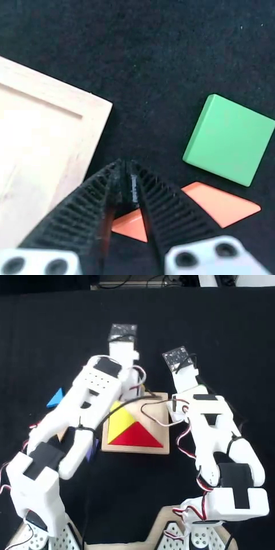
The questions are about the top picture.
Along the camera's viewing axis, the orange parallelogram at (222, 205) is 12.9 cm out.
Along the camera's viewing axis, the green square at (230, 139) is 12.6 cm out.
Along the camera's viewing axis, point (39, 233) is 8.6 cm out.
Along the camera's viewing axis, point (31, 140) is 12.5 cm out.
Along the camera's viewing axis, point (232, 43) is 13.0 cm out.
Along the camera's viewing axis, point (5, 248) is 12.8 cm out.
